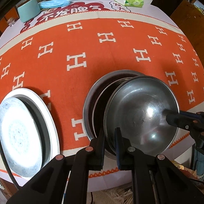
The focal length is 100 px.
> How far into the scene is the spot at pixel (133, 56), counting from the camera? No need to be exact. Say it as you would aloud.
Twenty-two centimetres.
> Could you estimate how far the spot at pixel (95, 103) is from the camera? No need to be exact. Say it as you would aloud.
Fourteen centimetres.
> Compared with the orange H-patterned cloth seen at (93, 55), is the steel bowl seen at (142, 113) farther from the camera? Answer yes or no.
No.
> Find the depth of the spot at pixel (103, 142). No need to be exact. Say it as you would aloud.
Nine centimetres.
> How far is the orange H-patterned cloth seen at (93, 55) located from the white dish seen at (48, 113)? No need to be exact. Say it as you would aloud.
Sixteen centimetres.
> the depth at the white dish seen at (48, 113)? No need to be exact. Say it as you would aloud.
Sixteen centimetres.
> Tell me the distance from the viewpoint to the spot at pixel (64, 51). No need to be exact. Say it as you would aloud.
Twenty-one centimetres.
